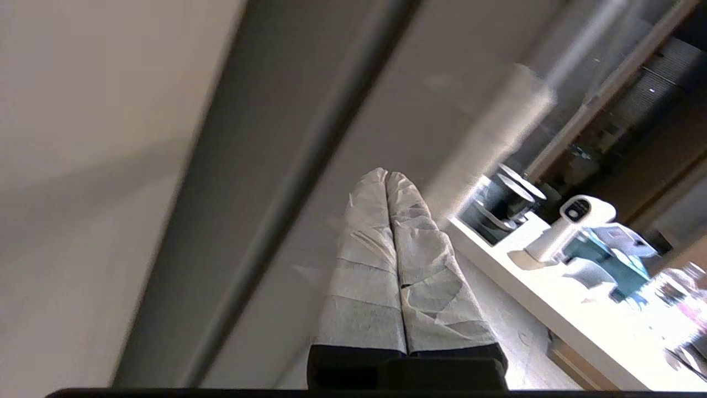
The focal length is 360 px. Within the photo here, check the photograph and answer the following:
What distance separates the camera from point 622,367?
62.7cm

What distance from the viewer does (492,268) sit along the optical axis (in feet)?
2.096

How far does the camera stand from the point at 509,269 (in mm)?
626

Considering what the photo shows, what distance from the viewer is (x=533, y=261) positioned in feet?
2.069

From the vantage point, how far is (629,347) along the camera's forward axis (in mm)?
691

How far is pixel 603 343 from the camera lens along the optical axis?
0.661 m

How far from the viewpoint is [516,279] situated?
2.047 ft
